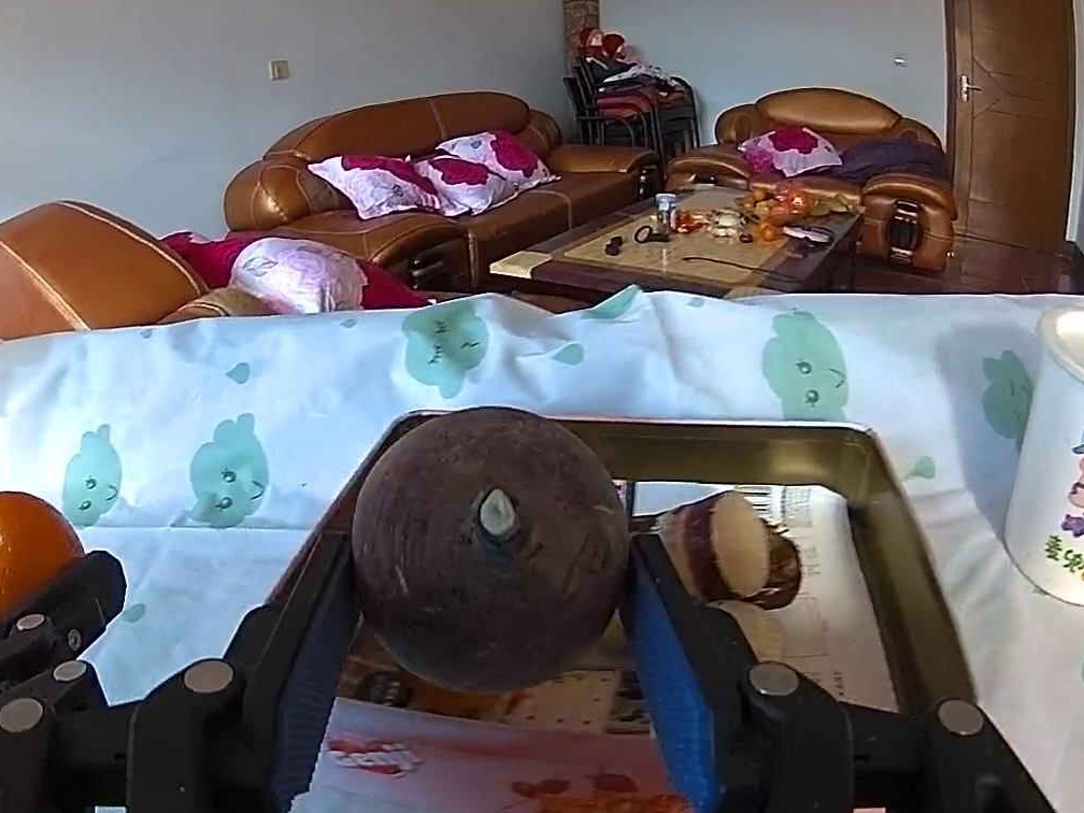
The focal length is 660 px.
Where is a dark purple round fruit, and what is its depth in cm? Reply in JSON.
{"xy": [493, 564], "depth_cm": 9.8}
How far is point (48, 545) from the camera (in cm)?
14.0
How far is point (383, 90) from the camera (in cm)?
312.8
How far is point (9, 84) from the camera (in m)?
1.712
